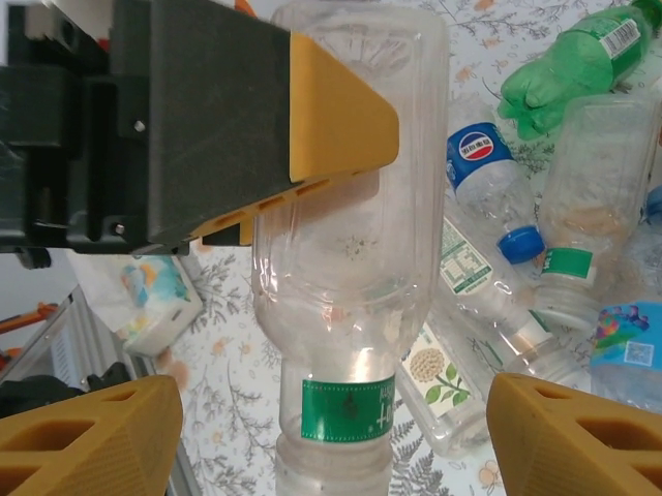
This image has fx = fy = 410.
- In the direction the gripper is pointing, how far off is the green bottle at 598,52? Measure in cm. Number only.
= 27.7
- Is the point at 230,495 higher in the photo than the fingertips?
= no
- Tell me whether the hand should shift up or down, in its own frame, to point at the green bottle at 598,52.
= up
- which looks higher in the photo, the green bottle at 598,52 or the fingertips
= the green bottle at 598,52
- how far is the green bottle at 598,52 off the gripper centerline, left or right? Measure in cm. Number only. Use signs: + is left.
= -20.5
